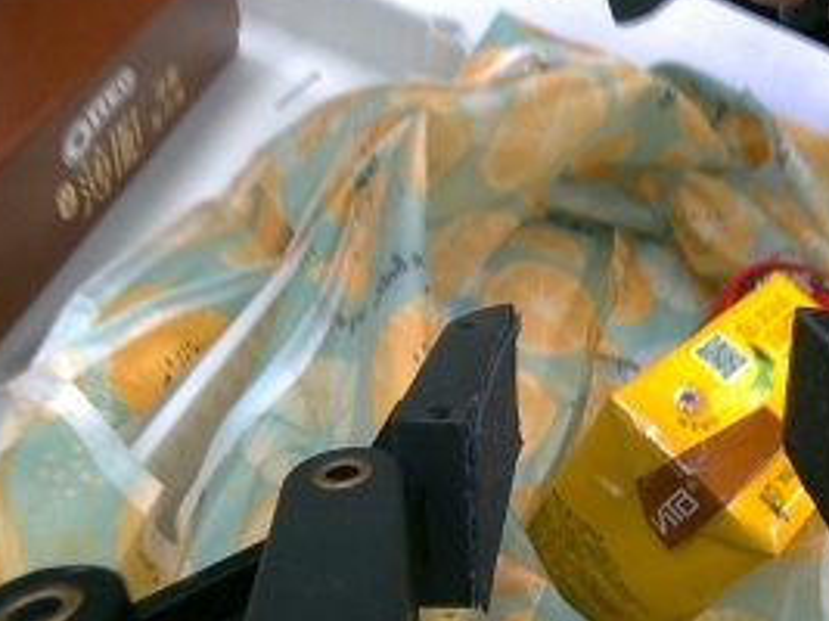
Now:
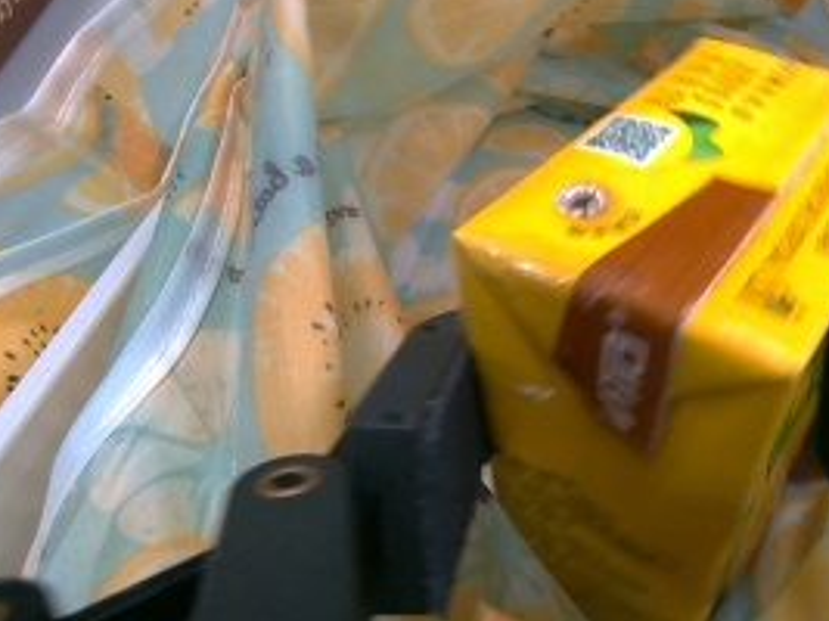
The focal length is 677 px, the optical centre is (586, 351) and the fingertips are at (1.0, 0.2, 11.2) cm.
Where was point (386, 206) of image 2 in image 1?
[434, 282]
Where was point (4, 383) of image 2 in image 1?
[163, 380]
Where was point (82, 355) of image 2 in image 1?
[227, 365]
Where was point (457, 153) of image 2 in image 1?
[490, 247]
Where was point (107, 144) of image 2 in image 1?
[254, 223]
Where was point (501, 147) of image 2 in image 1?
[523, 245]
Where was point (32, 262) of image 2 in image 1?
[192, 298]
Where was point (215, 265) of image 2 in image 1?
[331, 314]
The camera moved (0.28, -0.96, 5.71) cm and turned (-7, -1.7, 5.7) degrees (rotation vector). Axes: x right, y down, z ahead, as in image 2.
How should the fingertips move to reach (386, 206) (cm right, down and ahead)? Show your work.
Match in image 1: (434, 282)
Lens distortion: small
With the camera's turn undone = (434, 282) rotated by (7, 1.7, -5.7) degrees = (442, 213)
Shift in x = 442 - 386 = 56 px
Pixels from centre = 442 - 586 = -144 px
Depth = (focal length × move right - pixels from centre × move ahead) / shift = (677 × 0.28 - (-144) × 5.71) / 56 = (189.56 - (-822.24)) / 56 = 1011.8 / 56 = 18.1 cm
Right of the camera = (x - centre x) × depth / focal length = (386 - 586) × 18.1 / 677 = -5.3 cm
Down from the camera = (y - centre y) × depth / focal length = (206 - 351) × 18.1 / 677 = -3.9 cm
Offset = (right, down, depth) - fingertips = (-5.3, -3.9, 18.1) - (1.0, 0.2, 11.2) = (-6.3, -4.1, 6.9) cm
Is that point where the fingertips would close? no
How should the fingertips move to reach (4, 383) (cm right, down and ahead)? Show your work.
Match in image 1: (163, 380)
Lens distortion: small
With the camera's turn undone = (163, 380) rotated by (7, 1.7, -5.7) degrees = (192, 338)
Shift in x = 192 - 4 = 188 px
Pixels from centre = 192 - 586 = -394 px
Depth = (focal length × move right - pixels from centre × move ahead) / shift = (677 × 0.28 - (-394) × 5.71) / 188 = (189.56 - (-2249.74)) / 188 = 2439.3 / 188 = 13.0 cm
Right of the camera = (x - centre x) × depth / focal length = (4 - 586) × 13.0 / 677 = -11.2 cm
Down from the camera = (y - centre y) × depth / focal length = (383 - 351) × 13.0 / 677 = 0.6 cm
Offset = (right, down, depth) - fingertips = (-11.2, 0.6, 13.0) - (1.0, 0.2, 11.2) = (-12.2, 0.4, 1.8) cm
Is that point where the fingertips would close? no
